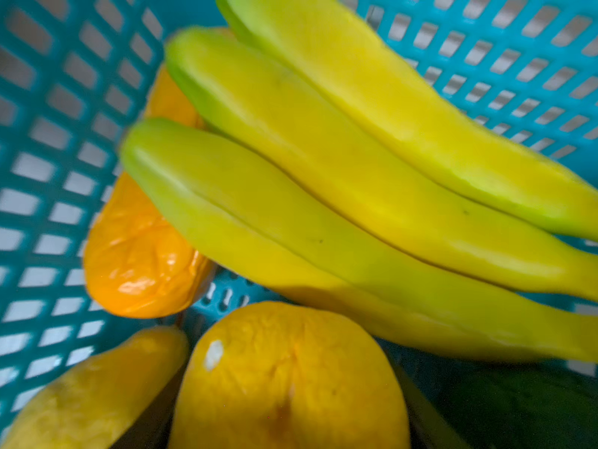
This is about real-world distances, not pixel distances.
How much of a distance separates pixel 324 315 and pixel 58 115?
10.1 centimetres

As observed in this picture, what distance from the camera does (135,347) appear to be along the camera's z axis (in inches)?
3.93

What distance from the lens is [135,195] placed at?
87 millimetres

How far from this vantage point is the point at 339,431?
57 millimetres

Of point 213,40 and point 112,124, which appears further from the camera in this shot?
point 112,124

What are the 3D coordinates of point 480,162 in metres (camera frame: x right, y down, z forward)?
(0.069, -0.022, 0.098)

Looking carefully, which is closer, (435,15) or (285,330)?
(285,330)

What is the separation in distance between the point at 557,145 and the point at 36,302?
22.3cm

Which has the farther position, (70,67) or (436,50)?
(436,50)

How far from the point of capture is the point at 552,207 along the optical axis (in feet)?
0.314

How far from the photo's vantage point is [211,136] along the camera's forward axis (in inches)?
2.61

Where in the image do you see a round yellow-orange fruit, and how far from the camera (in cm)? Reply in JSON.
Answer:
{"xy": [284, 369], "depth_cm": 6.3}

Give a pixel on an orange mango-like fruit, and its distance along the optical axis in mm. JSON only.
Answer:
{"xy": [140, 253], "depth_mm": 85}

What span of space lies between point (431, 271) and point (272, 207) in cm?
6.7

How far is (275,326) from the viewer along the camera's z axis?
6.9cm

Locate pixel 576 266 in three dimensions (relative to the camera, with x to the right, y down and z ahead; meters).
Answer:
(0.097, 0.014, 0.091)

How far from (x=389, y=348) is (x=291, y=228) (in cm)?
8.9

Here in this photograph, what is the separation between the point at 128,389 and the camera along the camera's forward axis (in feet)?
0.285

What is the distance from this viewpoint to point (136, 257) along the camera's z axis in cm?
8.4
